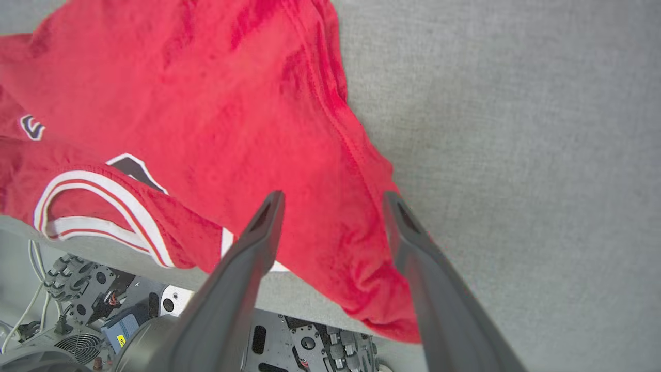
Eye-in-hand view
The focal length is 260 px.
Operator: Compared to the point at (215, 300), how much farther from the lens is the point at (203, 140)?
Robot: 112 mm
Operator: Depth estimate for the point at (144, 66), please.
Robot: 176 mm
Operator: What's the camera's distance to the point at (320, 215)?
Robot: 170 mm
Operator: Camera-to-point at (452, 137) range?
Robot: 161 mm
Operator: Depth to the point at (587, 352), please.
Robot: 178 mm
